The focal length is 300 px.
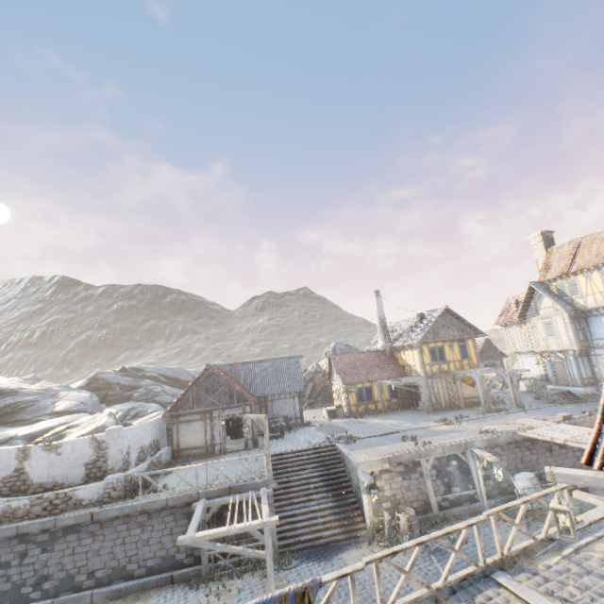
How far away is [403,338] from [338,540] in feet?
62.2

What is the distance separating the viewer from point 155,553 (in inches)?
529

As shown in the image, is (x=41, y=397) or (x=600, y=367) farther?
(x=41, y=397)

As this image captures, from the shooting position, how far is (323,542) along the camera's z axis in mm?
14547

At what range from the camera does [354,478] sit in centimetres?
1645

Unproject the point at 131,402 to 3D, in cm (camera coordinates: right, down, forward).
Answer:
(-1742, 1028, 3088)

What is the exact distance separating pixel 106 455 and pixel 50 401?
16018 mm

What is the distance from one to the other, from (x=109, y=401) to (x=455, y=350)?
36400 millimetres

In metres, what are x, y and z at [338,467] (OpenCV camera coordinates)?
(2.19, 9.97, 18.19)

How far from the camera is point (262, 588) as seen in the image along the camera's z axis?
12188mm

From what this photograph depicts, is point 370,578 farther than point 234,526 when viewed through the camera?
Yes

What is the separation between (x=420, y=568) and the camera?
1227 cm

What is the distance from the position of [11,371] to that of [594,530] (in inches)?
4360

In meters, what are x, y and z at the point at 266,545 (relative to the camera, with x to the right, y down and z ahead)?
(-1.32, 9.10, 11.27)

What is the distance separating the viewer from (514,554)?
299 inches

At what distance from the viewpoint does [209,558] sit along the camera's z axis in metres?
13.6

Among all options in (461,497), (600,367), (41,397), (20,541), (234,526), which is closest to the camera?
(234,526)

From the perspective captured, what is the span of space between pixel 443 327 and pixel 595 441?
22.9 m

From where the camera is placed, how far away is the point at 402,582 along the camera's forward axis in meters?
6.53

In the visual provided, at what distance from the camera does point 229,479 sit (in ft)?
48.2

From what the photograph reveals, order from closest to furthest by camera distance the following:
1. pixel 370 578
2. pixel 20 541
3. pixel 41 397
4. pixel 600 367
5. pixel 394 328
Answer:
pixel 370 578
pixel 20 541
pixel 600 367
pixel 41 397
pixel 394 328

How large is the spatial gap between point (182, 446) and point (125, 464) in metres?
4.62
